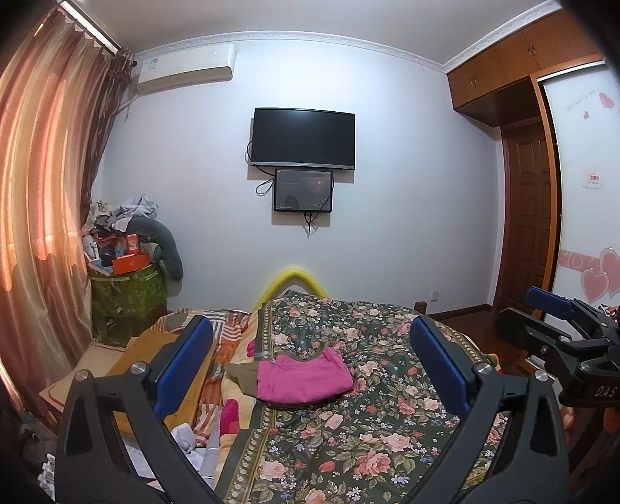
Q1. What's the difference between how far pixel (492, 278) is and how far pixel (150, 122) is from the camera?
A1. ~2.3 feet.

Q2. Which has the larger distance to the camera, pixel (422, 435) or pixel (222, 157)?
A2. Pixel (222, 157).

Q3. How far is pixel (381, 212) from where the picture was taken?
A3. ~5.8 feet.

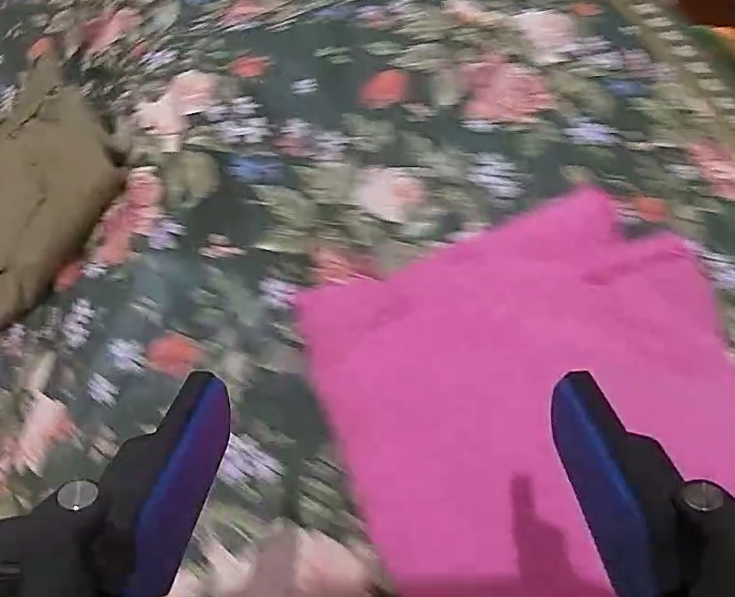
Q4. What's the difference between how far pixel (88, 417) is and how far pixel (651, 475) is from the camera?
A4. ~0.5 feet.

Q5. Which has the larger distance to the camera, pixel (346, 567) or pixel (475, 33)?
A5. Pixel (475, 33).

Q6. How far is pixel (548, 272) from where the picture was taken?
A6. ~0.8 feet.

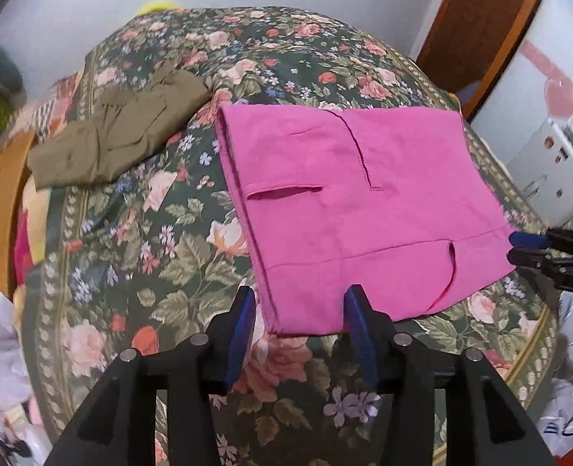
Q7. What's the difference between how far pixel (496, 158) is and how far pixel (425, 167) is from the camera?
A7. ~0.4 feet.

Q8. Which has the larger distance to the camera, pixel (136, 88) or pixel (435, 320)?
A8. Pixel (136, 88).

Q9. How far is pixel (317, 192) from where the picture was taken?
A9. ~0.6 feet.

